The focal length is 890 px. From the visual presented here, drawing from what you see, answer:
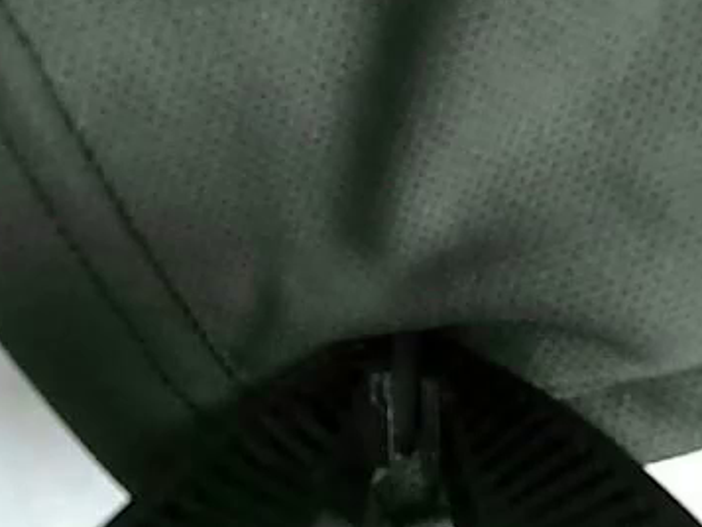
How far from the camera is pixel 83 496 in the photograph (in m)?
0.148

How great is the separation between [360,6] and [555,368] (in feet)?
0.180

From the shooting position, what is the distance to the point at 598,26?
0.336 ft

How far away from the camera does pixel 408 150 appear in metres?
0.110

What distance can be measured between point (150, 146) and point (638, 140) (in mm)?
61

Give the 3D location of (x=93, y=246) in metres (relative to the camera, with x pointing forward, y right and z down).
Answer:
(0.122, -0.033, -0.002)

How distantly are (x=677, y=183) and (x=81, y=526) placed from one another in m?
0.107

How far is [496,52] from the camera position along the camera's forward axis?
0.339ft

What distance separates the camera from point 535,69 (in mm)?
104

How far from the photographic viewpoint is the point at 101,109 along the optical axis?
114 millimetres

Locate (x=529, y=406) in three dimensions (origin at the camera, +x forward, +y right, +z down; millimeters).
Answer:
(108, 22, 18)

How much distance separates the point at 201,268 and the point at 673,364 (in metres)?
0.065

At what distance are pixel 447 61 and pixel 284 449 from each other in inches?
1.93

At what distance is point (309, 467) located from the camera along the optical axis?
0.101 m

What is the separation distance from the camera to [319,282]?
4.72 inches

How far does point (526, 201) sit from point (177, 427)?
59mm

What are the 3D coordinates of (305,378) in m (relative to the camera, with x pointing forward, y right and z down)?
(0.117, -0.006, 0.015)

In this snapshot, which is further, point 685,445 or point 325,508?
point 685,445

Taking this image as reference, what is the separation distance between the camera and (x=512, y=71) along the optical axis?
4.10 inches
